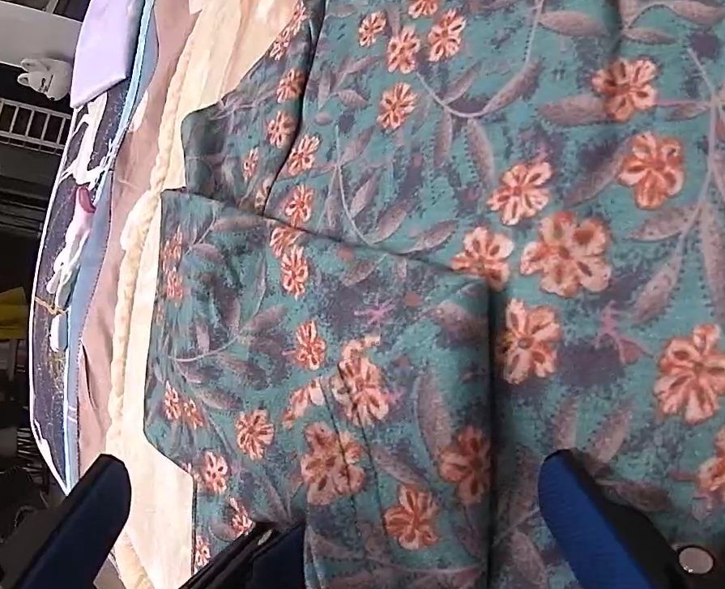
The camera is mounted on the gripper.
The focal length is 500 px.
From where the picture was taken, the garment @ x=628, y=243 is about 103 mm away.
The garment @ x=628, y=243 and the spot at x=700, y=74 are 48 mm apart.
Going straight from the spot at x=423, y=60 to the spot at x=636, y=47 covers 78 mm.
